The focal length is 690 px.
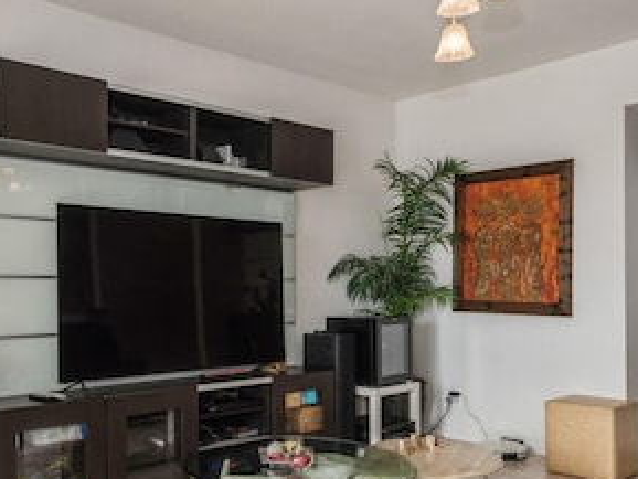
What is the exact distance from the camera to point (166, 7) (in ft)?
12.4

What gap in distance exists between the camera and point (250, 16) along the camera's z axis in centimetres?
398

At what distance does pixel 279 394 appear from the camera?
4.15 meters

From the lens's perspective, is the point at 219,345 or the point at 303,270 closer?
the point at 219,345

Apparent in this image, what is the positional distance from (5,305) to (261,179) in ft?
5.99

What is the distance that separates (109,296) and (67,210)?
499mm

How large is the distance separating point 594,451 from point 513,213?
1689 mm

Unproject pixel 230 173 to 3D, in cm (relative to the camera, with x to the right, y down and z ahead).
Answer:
(-54, -39, 414)

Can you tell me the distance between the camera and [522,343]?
5.20 meters

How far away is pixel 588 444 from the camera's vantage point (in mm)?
4432

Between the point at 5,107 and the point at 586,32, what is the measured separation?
3.40 m

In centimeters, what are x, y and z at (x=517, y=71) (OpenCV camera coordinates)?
(132, -114, 532)

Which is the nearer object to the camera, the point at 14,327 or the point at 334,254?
the point at 14,327

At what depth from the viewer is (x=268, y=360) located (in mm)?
4375

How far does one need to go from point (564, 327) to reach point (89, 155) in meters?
3.36

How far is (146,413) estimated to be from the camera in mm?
3420

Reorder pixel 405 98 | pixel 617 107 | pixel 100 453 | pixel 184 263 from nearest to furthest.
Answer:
pixel 100 453 → pixel 184 263 → pixel 617 107 → pixel 405 98

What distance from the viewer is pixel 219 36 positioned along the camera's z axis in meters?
4.25

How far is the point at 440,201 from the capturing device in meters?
5.58

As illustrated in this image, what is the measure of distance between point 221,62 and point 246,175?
82cm

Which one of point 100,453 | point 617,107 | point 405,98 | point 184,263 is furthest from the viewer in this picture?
point 405,98

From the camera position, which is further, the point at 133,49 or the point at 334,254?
the point at 334,254

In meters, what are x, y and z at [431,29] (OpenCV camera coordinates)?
(0.61, -1.21, 4.40)
